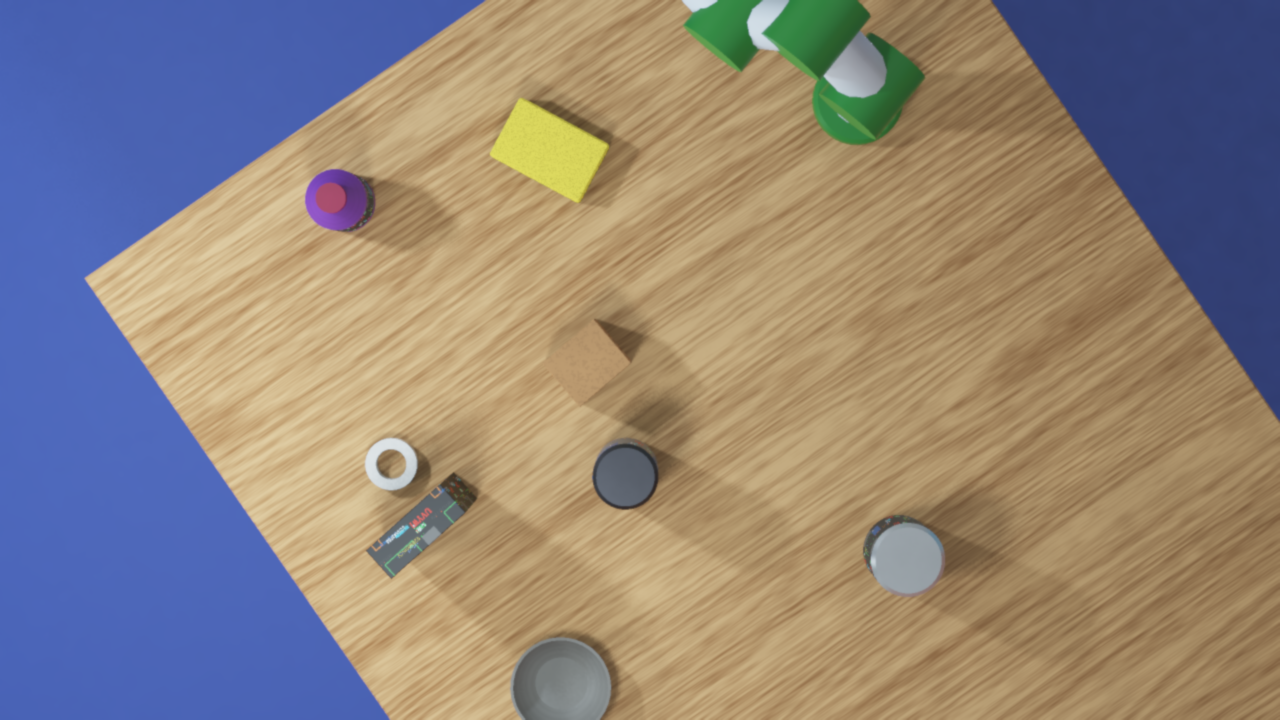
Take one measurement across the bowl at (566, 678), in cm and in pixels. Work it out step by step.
Actual size ≈ 10.1 cm
Edge pixels: (511, 678), (609, 678)
Apparent size = 609 - 511 = 98 px
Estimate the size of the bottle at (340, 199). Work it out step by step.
Actual size ≈ 5.9 cm
Edge pixels: (333, 229), (347, 171)
Apparent size = √((347 - 333)² + (229 - 171)²) = 60 px
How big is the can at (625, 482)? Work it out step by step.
Actual size ≈ 7.0 cm
Edge pixels: (625, 438), (625, 509)
Apparent size = 509 - 438 = 71 px
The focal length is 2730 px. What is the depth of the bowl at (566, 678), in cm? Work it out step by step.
Depth = focal length × actual size / apparent size = 2730 × 10.1 / 98 = 281.4 cm
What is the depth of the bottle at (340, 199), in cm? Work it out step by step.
Depth = focal length × actual size / apparent size = 2730 × 5.9 / 60 = 268.5 cm
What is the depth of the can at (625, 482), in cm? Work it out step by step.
Depth = focal length × actual size / apparent size = 2730 × 7.0 / 71 = 269.2 cm
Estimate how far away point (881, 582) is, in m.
2.721
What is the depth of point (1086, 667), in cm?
283.1
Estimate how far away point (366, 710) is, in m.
3.615
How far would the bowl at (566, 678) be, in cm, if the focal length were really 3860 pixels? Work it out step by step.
Depth = focal length × actual size / apparent size = 3860 × 10.1 / 98 = 397.8 cm
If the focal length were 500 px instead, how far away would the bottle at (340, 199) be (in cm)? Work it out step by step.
Depth = focal length × actual size / apparent size = 500 × 5.9 / 60 = 49.2 cm
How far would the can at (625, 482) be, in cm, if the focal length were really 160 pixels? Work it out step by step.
Depth = focal length × actual size / apparent size = 160 × 7.0 / 71 = 15.8 cm
